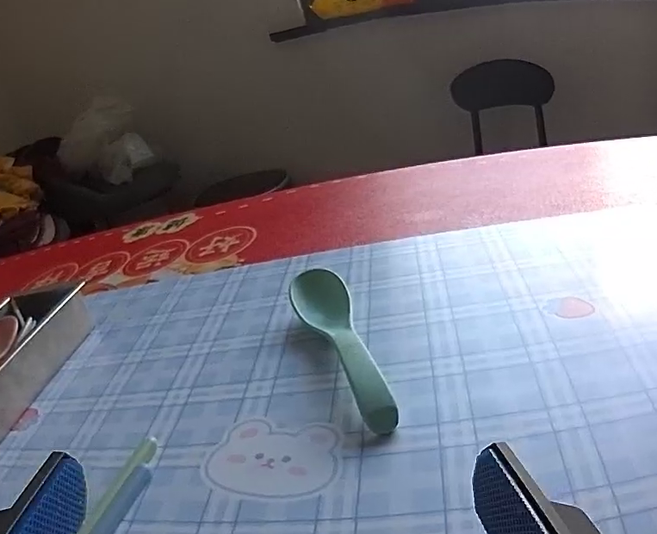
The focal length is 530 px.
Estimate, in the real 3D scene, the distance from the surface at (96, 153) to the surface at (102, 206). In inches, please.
About 6.0 inches

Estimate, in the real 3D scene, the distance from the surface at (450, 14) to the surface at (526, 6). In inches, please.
About 7.6 inches

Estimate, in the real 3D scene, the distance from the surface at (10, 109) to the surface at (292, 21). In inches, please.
About 32.1 inches

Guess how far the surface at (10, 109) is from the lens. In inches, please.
About 49.9 inches

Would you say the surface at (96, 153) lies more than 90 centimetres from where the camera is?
Yes

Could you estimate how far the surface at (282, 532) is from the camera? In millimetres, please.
About 191 millimetres

